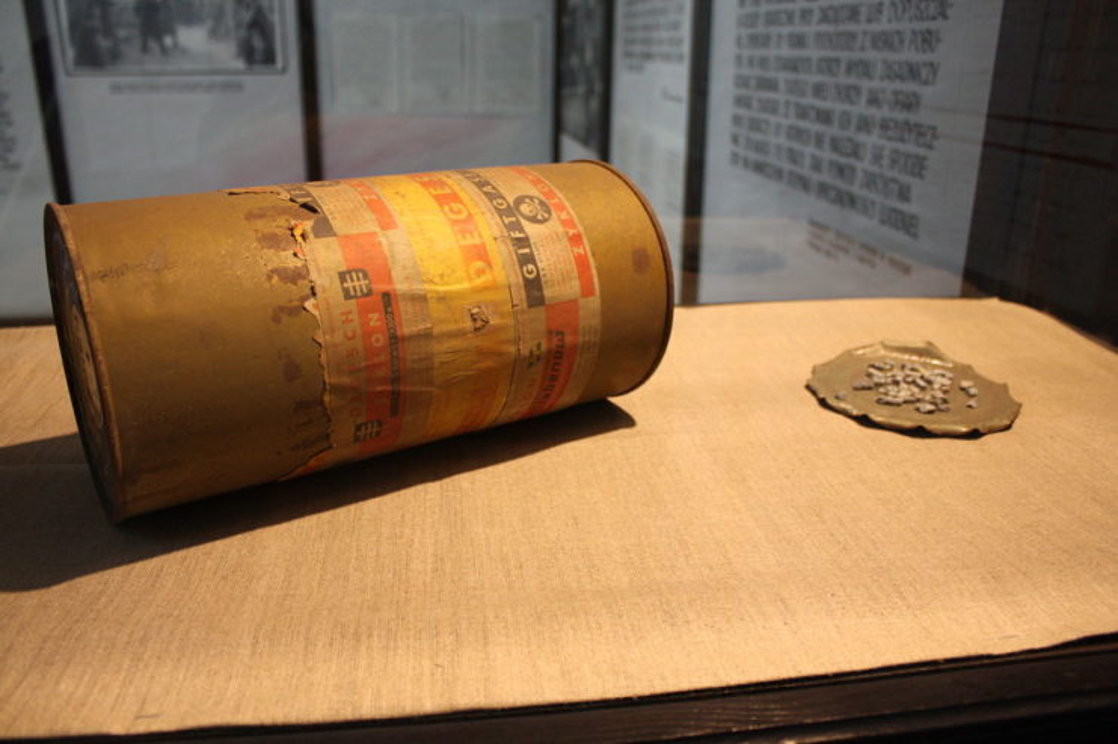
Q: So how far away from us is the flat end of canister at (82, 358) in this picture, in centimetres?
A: 66.9 centimetres
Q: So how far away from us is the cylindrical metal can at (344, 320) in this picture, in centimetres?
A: 68.4 centimetres
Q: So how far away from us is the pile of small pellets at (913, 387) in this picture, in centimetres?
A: 88.5 centimetres
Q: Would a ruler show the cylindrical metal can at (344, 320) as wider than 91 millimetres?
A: yes
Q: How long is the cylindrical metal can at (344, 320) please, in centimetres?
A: 30.5 centimetres
